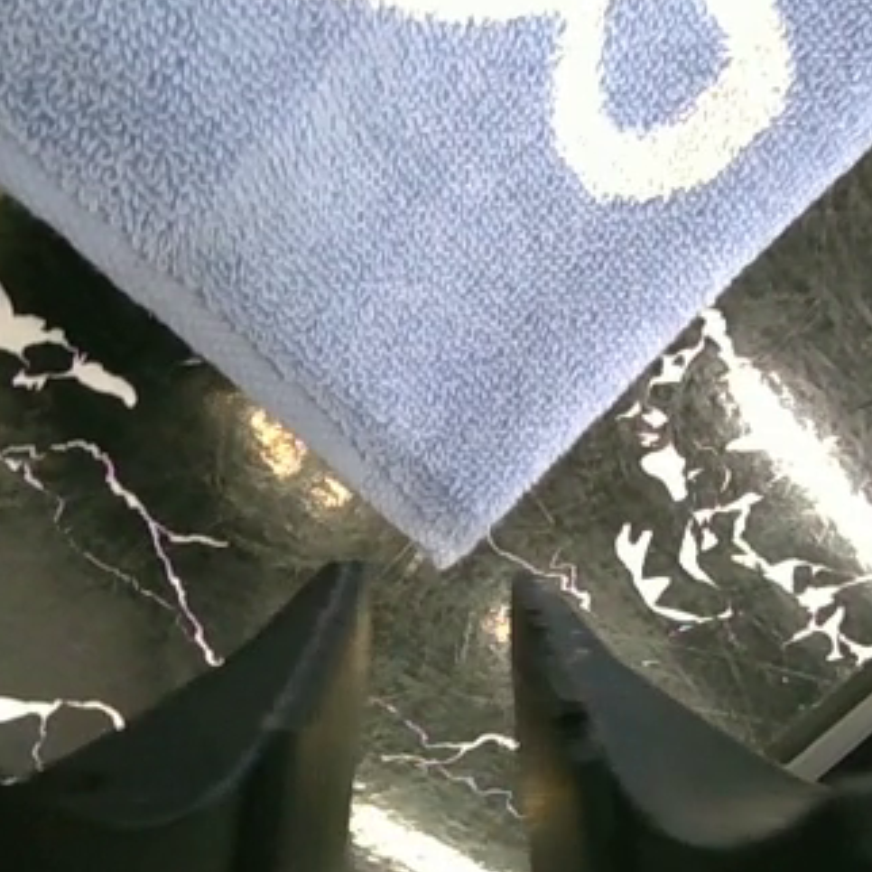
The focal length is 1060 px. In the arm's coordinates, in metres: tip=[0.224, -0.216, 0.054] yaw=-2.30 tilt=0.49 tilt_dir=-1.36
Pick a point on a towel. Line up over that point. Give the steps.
Towel: pixel (421, 96)
Going straight down, the gripper lands at: (413, 552)
Offset right in the image ≈ 0.003 m
Offset up in the image ≈ 0.066 m
Image right, in the arm's axes = (cos(yaw), sin(yaw)) = (cos(-2.30), sin(-2.30)) = (-0.666, -0.746)
Image up, in the arm's axes = (-sin(yaw), cos(yaw)) = (0.746, -0.666)
Move = offset right * image right + offset up * image up = 0.003 * (-0.666, -0.746) + 0.066 * (0.746, -0.666) = (0.047, -0.046) m
New position = tip + move = (0.224, -0.216) + (0.047, -0.046) = (0.271, -0.262) m
Distance to move = sqrt(0.047^2 + (-0.046)^2) = 0.066 m
Already lined up (within 0.02 m)? 0.066 >= 0.02, so no
